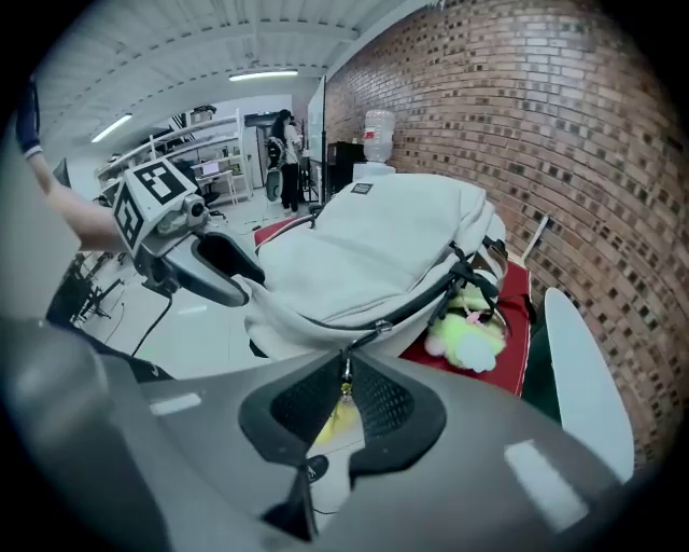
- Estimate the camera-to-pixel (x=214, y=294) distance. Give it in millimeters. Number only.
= 141
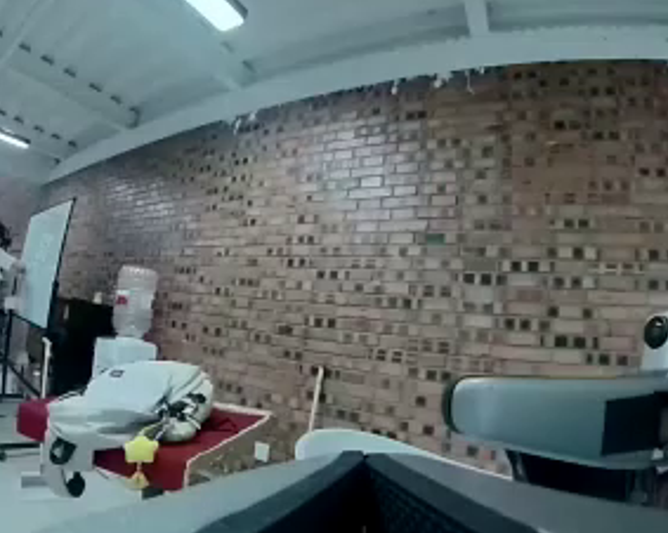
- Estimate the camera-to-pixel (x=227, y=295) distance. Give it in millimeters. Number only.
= 2011
